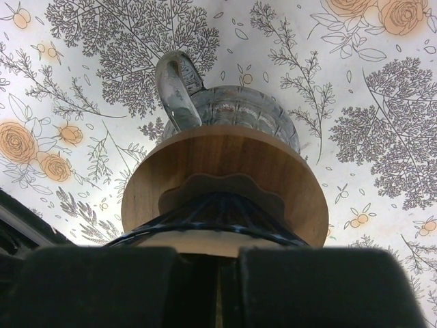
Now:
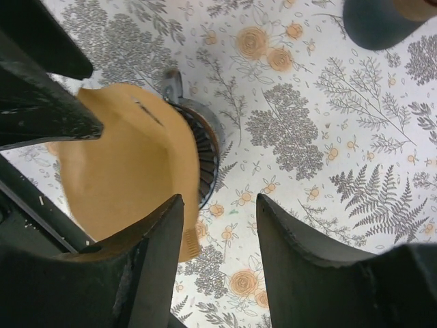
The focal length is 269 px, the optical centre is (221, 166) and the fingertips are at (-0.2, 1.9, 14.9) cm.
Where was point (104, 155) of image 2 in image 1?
out of view
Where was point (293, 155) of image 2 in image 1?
[404, 174]
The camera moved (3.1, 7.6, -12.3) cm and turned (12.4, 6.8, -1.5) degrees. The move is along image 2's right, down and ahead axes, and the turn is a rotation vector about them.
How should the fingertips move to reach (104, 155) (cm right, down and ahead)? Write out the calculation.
Match in image 1: out of view, so can't triangulate
Estimated depth ≈ 17.8 cm
Right of the camera = (x − centre x) × depth ÷ focal length = (104 − 221) × 17.8 ÷ 269 = -7.7 cm
Down from the camera = (y − centre y) × depth ÷ focal length = (155 − 166) × 17.8 ÷ 269 = -0.7 cm
Offset = (right, down, depth) − fingertips = (-7.7, -0.7, 17.8) − (-0.2, 1.9, 14.9) = (-7.5, -2.6, 2.9) cm
Is that point where the fingertips would close? no
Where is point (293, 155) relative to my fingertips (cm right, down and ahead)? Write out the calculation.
Match in image 1: (404, 174)
Lens distortion: small
With the camera's turn undone = (404, 174) rotated by (-12.4, -6.8, 1.5) degrees = (364, 235)
Disparity in y = 235 − 155 = 80 px
Pixels from centre = 235 − 166 = 69 px
Depth = (focal length × move down − pixels from centre × move ahead) ÷ disparity = (269 × 7.6 − 69 × (-12.3)) ÷ 80 = (2044.4 − (-848.7)) ÷ 80 = 2893.1 ÷ 80 = 36.2 cm
Right of the camera = (x − centre x) × depth ÷ focal length = (293 − 221) × 36.2 ÷ 269 = 9.7 cm
Down from the camera = (y − centre y) × depth ÷ focal length = (155 − 166) × 36.2 ÷ 269 = -1.5 cm
Offset = (right, down, depth) − fingertips = (9.7, -1.5, 36.2) − (-0.2, 1.9, 14.9) = (9.9, -3.4, 21.3) cm
Is that point where the fingertips would close? no
